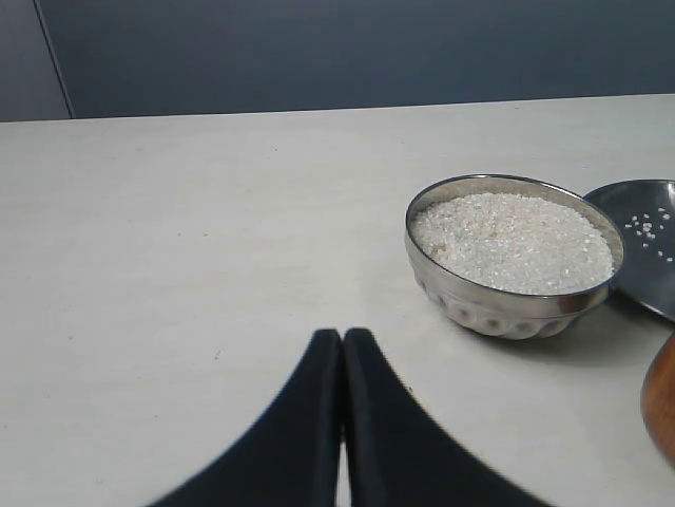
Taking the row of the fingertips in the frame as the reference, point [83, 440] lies below it.
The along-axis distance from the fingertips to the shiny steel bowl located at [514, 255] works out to 8.0 inches.
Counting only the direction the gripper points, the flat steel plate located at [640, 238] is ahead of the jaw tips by 11.6 inches.
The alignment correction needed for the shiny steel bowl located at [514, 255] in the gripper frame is 4.4 inches right and 2.3 inches down.
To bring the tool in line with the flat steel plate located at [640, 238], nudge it right.
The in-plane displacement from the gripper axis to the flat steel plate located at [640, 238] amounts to 9.6 inches right and 3.3 inches down.
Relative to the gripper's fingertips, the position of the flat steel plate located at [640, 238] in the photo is higher.
